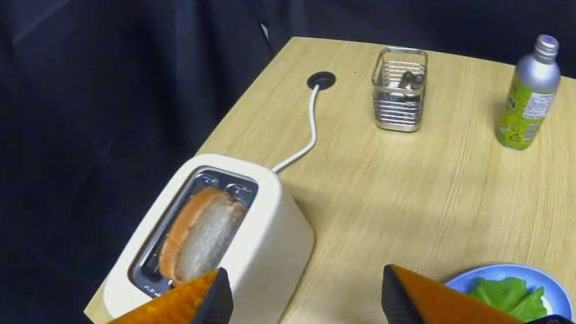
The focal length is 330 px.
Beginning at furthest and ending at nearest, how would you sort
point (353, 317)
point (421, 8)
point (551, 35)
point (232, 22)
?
point (232, 22), point (421, 8), point (551, 35), point (353, 317)

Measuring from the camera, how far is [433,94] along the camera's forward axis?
1.694 ft

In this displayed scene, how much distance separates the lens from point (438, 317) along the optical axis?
3.58 inches

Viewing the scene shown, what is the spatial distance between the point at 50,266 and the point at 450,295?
85.7 centimetres

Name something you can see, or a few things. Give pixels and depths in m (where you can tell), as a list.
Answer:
- clear holder (399, 90)
- wooden table (435, 207): 0.396 m
- blue plate (560, 295)
- green bottle (527, 94): 0.315 m
- cream toaster (265, 247): 0.274 m

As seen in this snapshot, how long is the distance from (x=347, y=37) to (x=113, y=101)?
0.669 m

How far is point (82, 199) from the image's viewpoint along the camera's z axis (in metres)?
0.705

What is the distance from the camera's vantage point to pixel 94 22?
61.8 cm

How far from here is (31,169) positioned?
59.3cm

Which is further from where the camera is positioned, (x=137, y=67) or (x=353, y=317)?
(x=137, y=67)

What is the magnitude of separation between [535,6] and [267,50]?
79.1 centimetres

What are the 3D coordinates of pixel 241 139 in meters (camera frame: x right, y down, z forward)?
(-0.082, -0.045, 0.574)

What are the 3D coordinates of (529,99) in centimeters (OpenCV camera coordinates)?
(29.7, -8.3, 31.8)

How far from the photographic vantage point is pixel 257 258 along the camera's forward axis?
0.263 metres

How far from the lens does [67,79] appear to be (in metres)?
0.619

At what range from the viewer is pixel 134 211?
0.839 metres

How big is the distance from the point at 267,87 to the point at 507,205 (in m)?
0.504

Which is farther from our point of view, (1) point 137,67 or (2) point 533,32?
(1) point 137,67
